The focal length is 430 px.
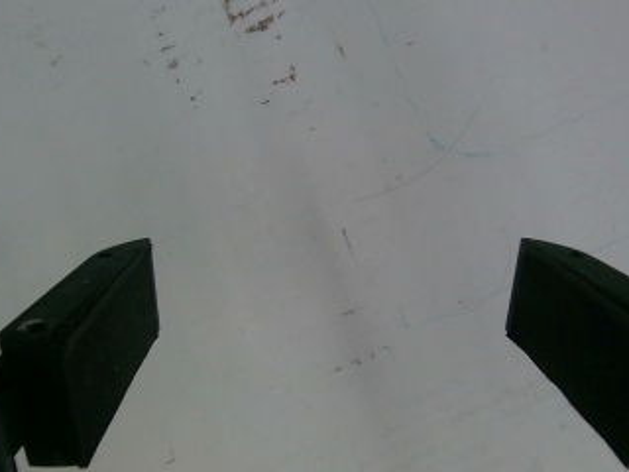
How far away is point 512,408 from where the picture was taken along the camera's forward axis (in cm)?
24.0

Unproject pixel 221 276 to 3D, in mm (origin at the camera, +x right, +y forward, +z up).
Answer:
(-52, 237, -23)

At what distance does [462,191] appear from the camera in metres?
0.242

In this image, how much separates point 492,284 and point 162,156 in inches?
7.79

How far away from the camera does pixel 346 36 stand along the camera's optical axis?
0.792 ft

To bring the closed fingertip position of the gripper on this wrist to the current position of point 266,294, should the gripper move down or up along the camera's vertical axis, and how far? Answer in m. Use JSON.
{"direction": "down", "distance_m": 0.026}

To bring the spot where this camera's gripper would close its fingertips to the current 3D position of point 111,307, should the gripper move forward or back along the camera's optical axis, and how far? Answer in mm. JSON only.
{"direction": "back", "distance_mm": 40}

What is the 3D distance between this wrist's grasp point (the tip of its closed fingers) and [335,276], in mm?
127

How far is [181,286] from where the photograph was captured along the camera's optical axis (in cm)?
23.6

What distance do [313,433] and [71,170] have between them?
20.1 centimetres

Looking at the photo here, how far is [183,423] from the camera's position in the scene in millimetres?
235

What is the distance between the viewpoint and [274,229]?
238mm

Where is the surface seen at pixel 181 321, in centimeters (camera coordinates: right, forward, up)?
(-7.4, 23.6, -4.8)

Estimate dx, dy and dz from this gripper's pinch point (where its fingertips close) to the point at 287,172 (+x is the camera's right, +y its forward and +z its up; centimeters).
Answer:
(-1.8, 12.6, 4.2)

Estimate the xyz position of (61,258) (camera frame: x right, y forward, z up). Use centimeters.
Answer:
(-14.4, 23.5, -1.3)

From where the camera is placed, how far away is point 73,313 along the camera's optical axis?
0.214ft

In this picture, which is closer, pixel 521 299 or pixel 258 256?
pixel 521 299

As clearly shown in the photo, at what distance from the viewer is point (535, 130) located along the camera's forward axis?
0.244 metres

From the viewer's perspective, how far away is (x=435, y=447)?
238 millimetres

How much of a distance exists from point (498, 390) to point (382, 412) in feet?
0.213

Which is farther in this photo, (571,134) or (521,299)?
(571,134)

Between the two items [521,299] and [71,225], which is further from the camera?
[71,225]

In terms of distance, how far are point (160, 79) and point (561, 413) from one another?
0.955 feet

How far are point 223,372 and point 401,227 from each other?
12.8cm

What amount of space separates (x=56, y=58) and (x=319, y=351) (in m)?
0.225
